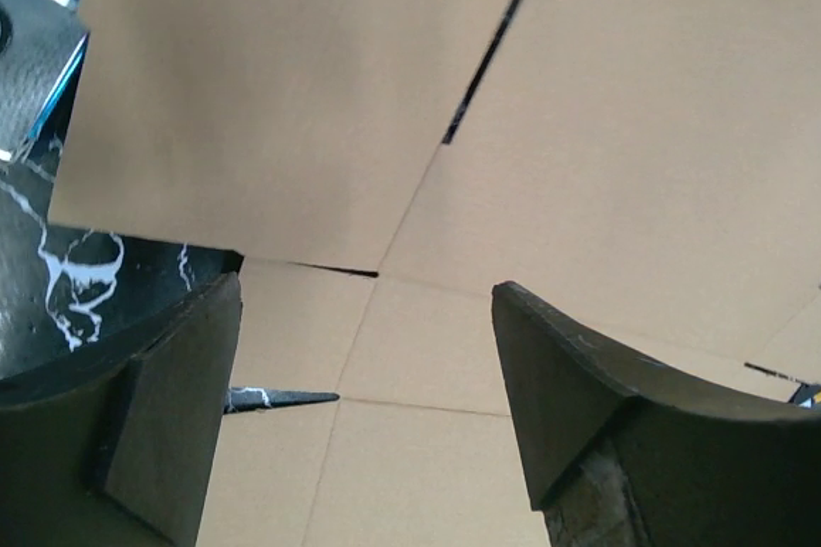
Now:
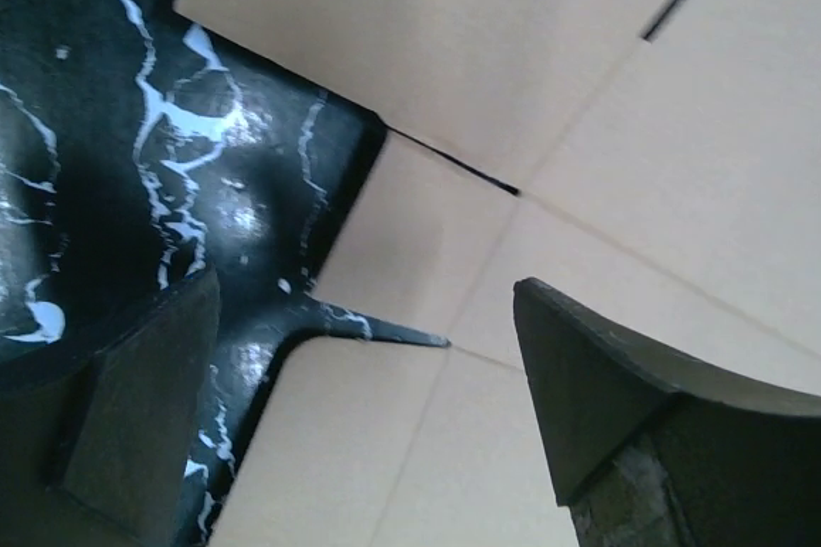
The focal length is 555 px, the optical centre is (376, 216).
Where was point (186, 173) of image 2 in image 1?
[90, 311]
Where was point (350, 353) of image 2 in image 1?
[252, 422]
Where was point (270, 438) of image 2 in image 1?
hidden
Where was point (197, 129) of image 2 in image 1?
[93, 277]
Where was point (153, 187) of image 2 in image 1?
[66, 327]
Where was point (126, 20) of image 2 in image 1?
[20, 211]
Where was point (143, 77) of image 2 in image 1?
[41, 249]
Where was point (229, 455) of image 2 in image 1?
hidden
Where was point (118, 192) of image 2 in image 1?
[36, 337]
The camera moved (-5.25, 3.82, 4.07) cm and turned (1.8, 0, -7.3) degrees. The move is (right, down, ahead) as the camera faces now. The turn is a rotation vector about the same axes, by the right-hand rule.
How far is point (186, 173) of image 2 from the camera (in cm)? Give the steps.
In image 1: (90, 311)
Lens distortion: small
With the camera's turn undone = (90, 311) rotated by (-1.8, 0, 7.3) degrees = (78, 292)
Shift in y = 292 - 173 = 119 px
Pixels from centre = 292 - 216 = 76 px
Depth = (focal length · move down - pixels from centre · move ahead) / shift = (555 · 3.82 - 76 · 4.07) / 119 = (2120.1 - 309.32) / 119 = 1810.78 / 119 = 15.2 cm
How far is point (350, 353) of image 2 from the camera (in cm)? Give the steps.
In image 1: (252, 422)
Lens distortion: small
With the camera's turn undone = (252, 422) rotated by (-1.8, 0, 7.3) degrees = (224, 424)
Shift in x = 224 - 350 = -126 px
Pixels from centre = 224 - 376 = -152 px
Depth = (focal length · move right - pixels from centre · move ahead) / shift = (555 · (-5.25) - (-152) · 4.07) / (-126) = (-2913.75 - (-618.64)) / (-126) = -2295.11 / (-126) = 18.2 cm
